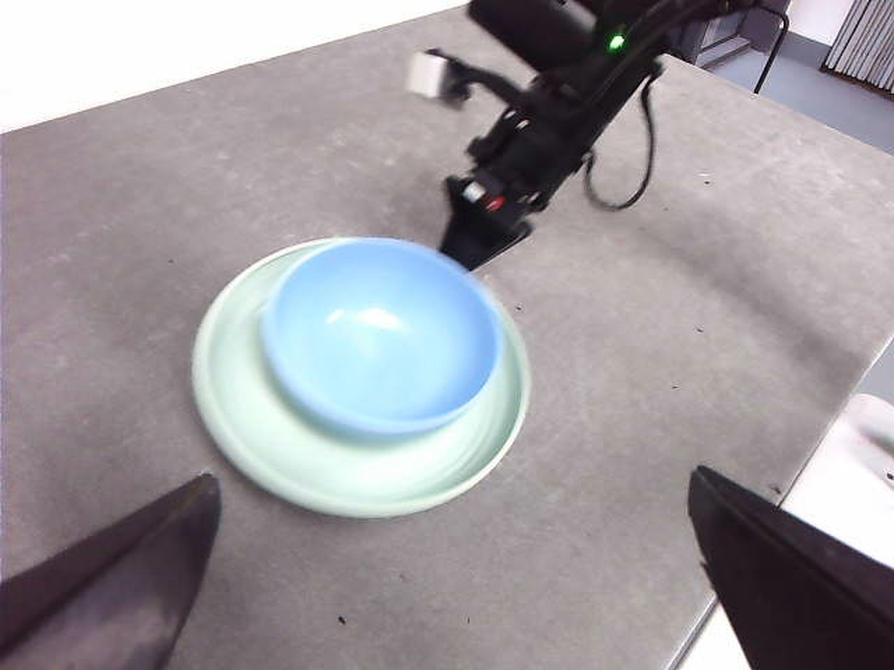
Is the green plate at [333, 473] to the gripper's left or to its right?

Left.

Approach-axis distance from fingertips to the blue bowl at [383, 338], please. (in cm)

32.2 centimeters.

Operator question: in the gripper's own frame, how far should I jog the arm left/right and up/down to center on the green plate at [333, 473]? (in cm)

7.6 centimeters left and 14.1 centimeters down.

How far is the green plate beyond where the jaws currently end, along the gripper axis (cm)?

22.5 centimeters.

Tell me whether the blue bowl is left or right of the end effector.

Left.

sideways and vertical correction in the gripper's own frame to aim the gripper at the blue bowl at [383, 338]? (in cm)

5.5 centimeters left and 9.1 centimeters down.

